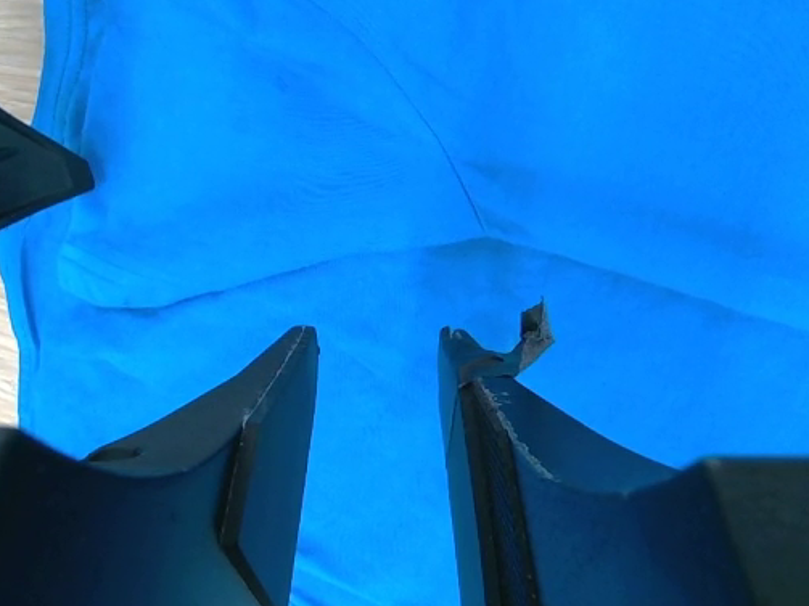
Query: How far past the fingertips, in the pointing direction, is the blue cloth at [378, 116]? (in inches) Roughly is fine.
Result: 4 in more.
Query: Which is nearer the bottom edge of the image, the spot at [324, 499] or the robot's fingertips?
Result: The spot at [324, 499] is nearer the bottom of the image than the robot's fingertips.
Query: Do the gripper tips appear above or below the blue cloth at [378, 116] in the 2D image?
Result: The gripper tips appear below the blue cloth at [378, 116] in the 2D image.
